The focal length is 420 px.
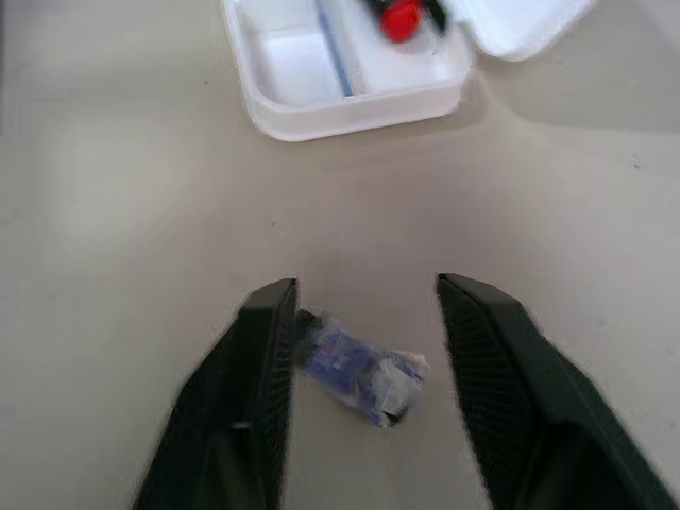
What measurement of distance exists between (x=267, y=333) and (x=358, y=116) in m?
0.112

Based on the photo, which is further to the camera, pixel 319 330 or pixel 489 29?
pixel 489 29

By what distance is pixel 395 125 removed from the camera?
0.557 feet

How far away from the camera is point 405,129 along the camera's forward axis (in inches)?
6.68

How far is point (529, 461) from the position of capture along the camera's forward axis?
61mm

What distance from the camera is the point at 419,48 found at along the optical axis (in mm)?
183

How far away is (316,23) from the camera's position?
18.7 cm

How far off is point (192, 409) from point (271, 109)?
114 mm

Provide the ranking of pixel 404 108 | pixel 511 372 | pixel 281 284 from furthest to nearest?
pixel 404 108, pixel 281 284, pixel 511 372

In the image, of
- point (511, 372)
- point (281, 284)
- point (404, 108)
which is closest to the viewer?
point (511, 372)

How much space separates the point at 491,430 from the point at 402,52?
0.535ft

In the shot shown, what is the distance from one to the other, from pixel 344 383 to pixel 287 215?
0.209ft

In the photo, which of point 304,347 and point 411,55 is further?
point 411,55

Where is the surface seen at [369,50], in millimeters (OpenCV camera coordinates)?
(15, -89, 184)

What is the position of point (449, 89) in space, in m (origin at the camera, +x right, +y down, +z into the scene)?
(0.044, -0.063, 0.162)

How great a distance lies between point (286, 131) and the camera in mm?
158

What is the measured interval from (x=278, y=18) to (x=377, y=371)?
16.0cm

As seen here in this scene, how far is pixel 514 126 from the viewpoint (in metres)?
0.173

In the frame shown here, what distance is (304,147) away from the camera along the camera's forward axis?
0.537 ft

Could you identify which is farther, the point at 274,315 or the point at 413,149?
the point at 413,149

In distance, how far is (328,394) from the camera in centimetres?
12.3

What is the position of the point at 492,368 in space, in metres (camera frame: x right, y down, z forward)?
(0.026, 0.019, 0.069)

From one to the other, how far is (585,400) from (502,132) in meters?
0.135
